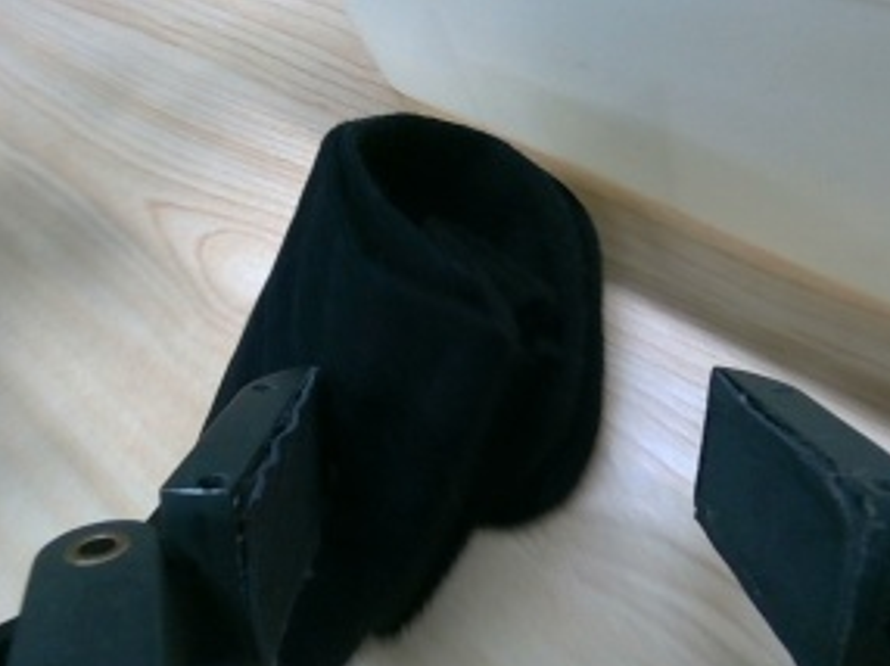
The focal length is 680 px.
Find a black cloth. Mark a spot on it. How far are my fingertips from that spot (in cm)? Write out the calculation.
Where the fingertips would meet: pixel (506, 409), depth: about 11.2 cm
Black cloth: pixel (434, 287), depth: about 10.4 cm
Ahead = object depth - fingertip depth = 10.4 - 11.2 = -0.8 cm
Right of the fingertips: about -1.2 cm
Down from the fingertips: about -1.9 cm
Distance = sqrt(ahead^2 + right^2 + down^2) = sqrt((-0.8)^2 + (-1.2)^2 + (-1.9)^2) = 2.4 cm
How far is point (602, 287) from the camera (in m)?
0.16
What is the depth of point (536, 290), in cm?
14.1
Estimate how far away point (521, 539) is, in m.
0.14
